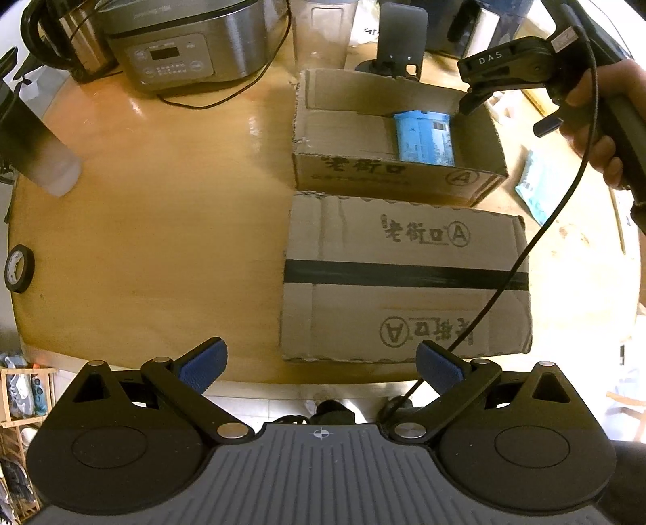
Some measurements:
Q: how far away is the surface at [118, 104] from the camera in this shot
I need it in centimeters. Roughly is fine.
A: 36 cm
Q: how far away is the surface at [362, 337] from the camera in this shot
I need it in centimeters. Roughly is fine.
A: 21 cm
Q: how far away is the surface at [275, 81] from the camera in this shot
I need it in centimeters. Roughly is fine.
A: 37 cm
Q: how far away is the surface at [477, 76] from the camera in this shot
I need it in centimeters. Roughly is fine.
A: 18 cm
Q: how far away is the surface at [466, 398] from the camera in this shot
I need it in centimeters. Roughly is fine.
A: 7 cm
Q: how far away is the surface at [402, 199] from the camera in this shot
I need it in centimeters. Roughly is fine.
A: 33 cm
